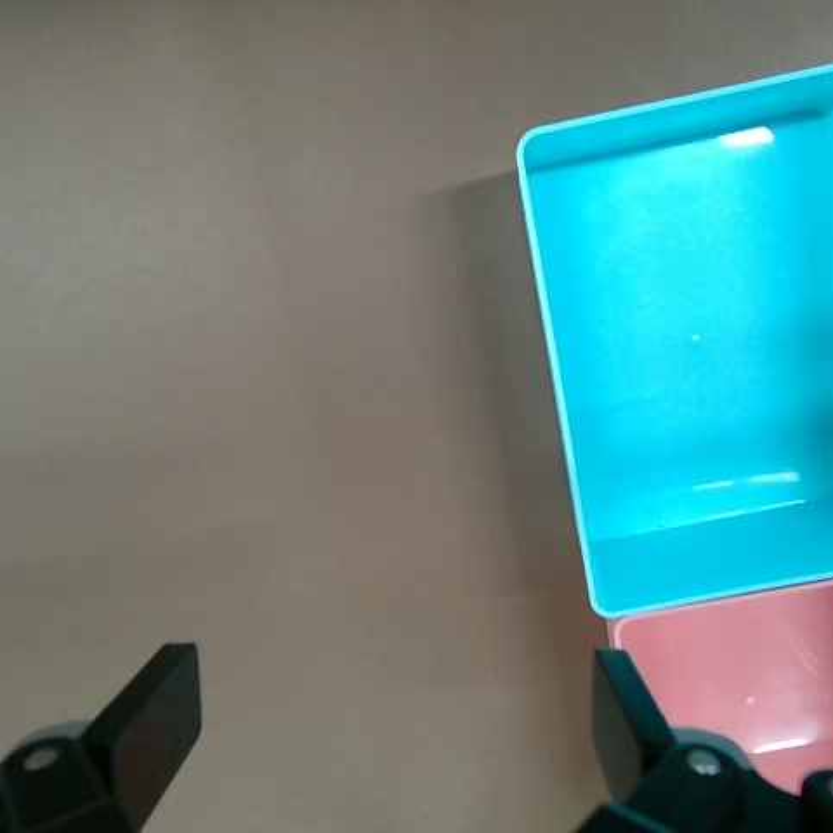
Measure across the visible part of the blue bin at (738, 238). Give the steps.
Real span ≈ 32.3 cm
Opposite edges: (721, 88), (803, 580)
Apparent span = sqrt((803 - 721)^2 + (580 - 88)^2) = 499 px
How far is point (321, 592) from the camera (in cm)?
57.4
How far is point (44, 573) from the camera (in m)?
0.57
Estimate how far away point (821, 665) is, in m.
0.58
